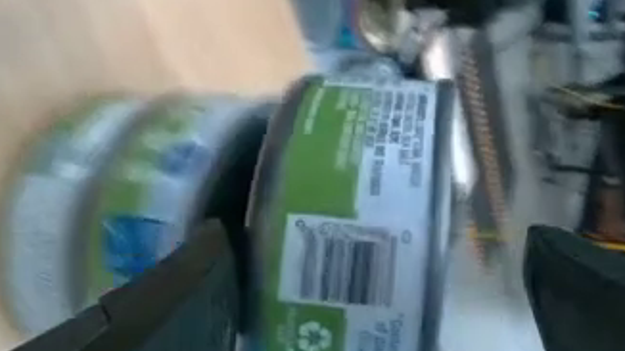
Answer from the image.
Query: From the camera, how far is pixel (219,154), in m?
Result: 0.139 meters or so.
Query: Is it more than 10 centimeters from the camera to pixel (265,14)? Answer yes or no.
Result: yes
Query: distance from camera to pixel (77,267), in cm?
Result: Somewhere near 14.1 centimeters.
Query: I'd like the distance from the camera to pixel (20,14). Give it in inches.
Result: 6.4 inches.
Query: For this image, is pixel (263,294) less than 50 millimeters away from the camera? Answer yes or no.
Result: no
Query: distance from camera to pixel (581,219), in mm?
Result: The depth is 6045 millimeters.
